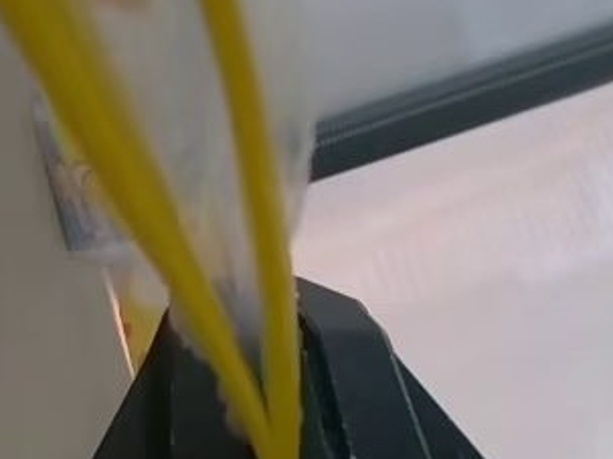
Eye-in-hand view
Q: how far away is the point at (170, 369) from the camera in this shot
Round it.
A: About 3in
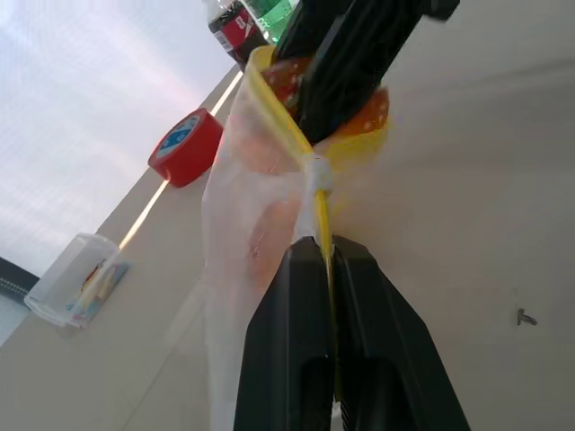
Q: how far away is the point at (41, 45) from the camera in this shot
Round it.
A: About 28in
